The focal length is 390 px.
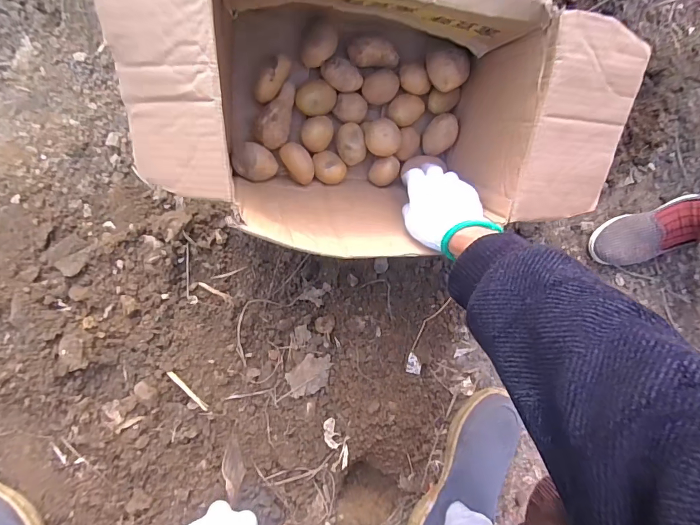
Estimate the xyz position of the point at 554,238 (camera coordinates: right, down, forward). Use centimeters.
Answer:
(36.6, -4.3, 70.7)

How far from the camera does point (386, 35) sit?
57.1 centimetres

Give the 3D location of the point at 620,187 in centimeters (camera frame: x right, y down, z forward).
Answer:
(49.4, -13.7, 72.2)

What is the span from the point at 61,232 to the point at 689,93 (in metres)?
1.112

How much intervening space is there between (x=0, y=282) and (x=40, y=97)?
0.272m

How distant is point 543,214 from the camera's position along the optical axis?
469 millimetres

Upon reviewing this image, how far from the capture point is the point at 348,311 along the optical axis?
2.023ft

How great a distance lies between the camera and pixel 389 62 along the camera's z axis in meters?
0.567

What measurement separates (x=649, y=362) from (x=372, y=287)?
0.417 m

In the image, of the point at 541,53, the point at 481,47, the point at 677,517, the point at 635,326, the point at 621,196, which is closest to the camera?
the point at 677,517

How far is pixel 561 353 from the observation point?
0.924ft

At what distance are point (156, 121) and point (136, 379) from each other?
37.1 cm

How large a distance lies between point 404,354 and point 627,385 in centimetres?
39.6

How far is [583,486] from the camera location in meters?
0.252

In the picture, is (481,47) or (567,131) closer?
(567,131)

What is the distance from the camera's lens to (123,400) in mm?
561

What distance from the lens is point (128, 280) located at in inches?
22.37

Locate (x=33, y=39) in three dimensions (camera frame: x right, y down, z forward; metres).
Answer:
(-0.464, -0.327, 0.578)

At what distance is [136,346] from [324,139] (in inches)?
15.97

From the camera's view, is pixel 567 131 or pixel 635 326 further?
pixel 567 131

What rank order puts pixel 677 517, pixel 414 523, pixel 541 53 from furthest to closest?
pixel 414 523, pixel 541 53, pixel 677 517

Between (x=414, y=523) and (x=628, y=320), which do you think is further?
(x=414, y=523)

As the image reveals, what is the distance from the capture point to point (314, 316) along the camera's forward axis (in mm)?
609
